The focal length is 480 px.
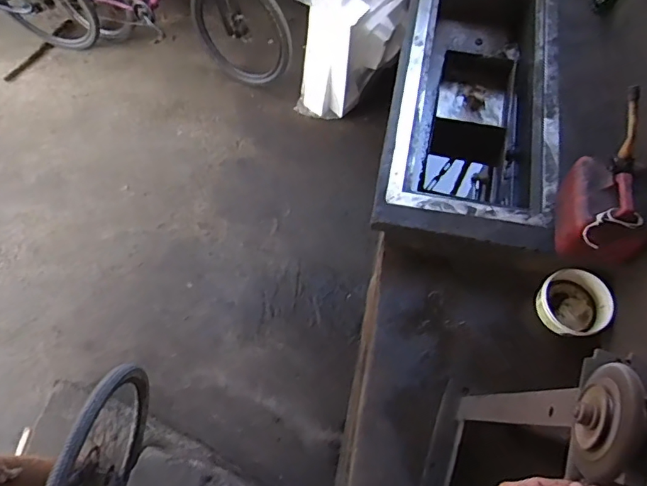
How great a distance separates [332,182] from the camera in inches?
108.59

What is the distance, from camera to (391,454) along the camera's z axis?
1393 millimetres

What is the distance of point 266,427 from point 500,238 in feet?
4.693

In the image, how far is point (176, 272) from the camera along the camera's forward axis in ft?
9.326

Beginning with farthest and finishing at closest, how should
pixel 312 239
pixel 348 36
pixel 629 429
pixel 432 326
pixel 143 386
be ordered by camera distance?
pixel 312 239 > pixel 348 36 > pixel 143 386 > pixel 432 326 > pixel 629 429

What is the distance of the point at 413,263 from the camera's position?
1635mm

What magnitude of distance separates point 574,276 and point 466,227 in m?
0.383

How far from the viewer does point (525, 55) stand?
6.872 ft

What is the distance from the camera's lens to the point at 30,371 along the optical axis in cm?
235.6

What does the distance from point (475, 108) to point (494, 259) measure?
84.9 cm

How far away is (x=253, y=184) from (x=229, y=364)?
107.4cm

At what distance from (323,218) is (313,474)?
4.235 feet

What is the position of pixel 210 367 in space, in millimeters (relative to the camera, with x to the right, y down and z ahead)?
(-562, 616, 2379)

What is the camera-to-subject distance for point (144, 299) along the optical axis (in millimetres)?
2404

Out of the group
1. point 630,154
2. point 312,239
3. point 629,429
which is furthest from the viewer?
point 312,239

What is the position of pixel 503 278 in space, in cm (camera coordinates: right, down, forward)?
(59.9, 11.9, 161.7)

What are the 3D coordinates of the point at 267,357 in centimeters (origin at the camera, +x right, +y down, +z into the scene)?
(-27.9, 56.9, 239.4)

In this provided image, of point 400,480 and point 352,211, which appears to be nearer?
point 400,480

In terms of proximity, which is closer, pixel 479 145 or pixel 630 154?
pixel 630 154

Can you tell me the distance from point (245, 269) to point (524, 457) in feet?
5.621

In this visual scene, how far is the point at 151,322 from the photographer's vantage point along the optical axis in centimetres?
240.6

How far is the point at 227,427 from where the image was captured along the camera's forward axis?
2.301 metres

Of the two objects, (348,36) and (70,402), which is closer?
(70,402)
